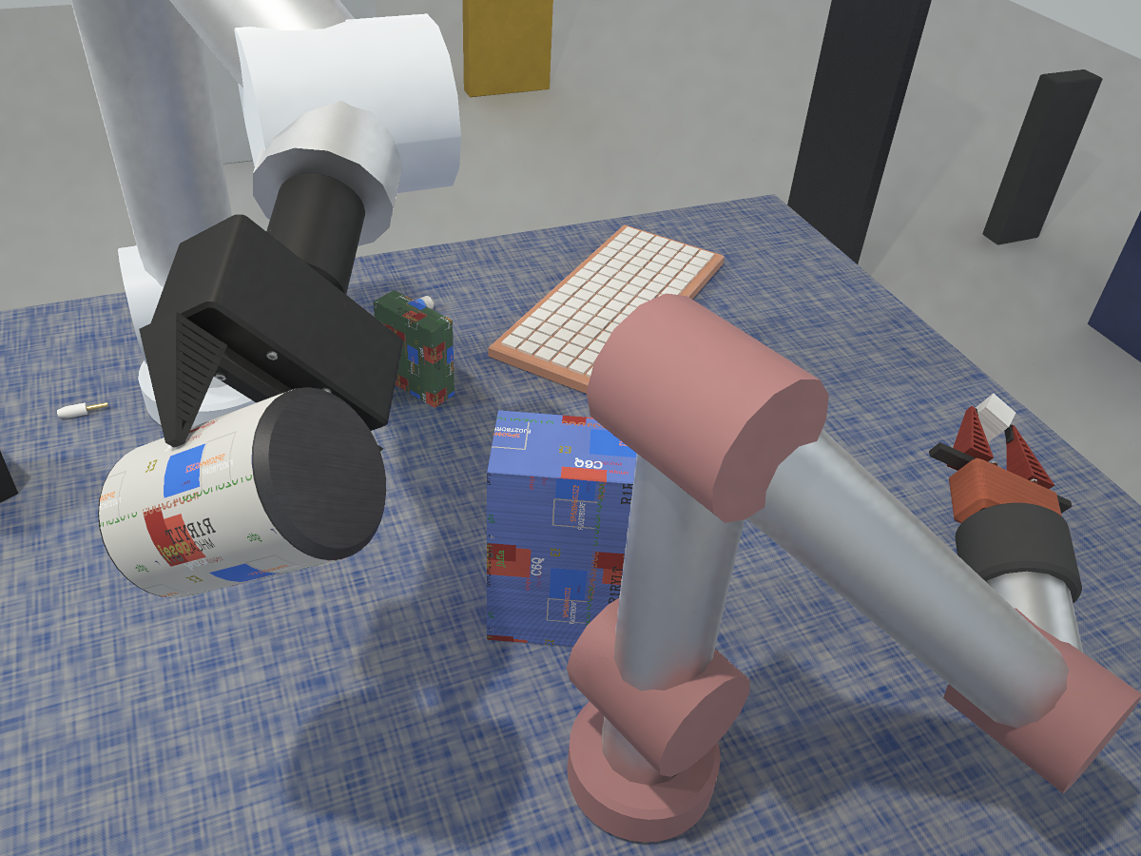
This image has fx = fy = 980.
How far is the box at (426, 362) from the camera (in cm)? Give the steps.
Real size ≈ 10.2 cm
Edges: (406, 296), (439, 403)
Size in pixels = √((439 - 406)² + (403 - 296)²) = 112 px
Depth = focal length × real size / size in pixels = 980 × 10.2 / 112 = 89.2 cm
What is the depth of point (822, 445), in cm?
44.1
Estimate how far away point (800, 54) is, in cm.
449.6
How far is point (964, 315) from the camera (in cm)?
286.0
